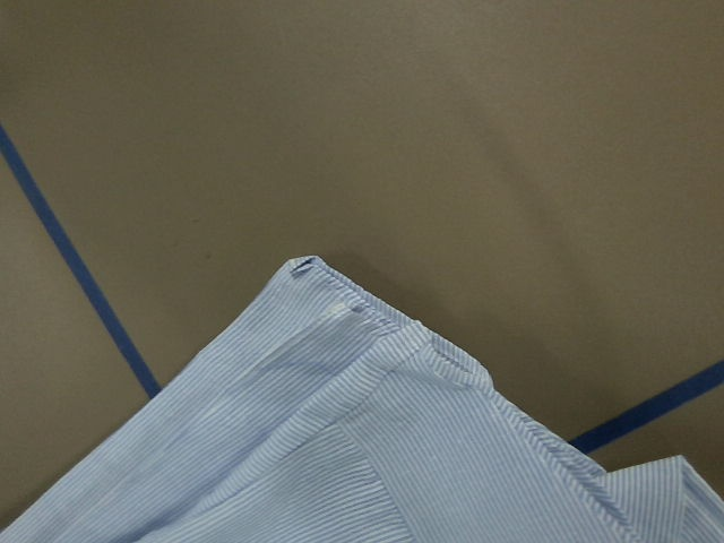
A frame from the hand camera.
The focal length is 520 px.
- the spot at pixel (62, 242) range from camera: 12.2 in
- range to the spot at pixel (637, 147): 9.6 in
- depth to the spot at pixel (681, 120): 9.4 in
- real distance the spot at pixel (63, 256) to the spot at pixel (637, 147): 12.5 in
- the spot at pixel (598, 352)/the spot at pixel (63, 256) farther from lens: the spot at pixel (63, 256)
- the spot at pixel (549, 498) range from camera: 9.2 in
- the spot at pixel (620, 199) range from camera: 9.7 in
